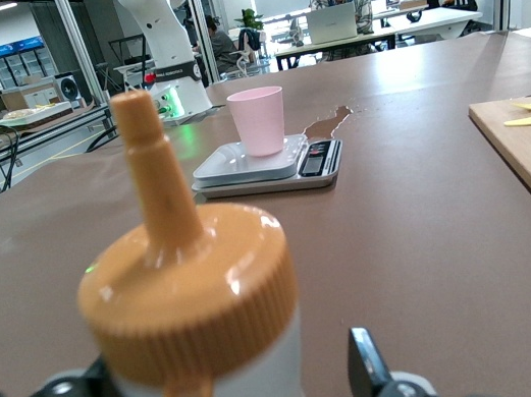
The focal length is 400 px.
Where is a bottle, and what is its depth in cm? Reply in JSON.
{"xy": [232, 379], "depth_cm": 9.3}
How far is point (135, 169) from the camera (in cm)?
8.9
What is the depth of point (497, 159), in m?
0.481
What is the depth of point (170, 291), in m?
0.089
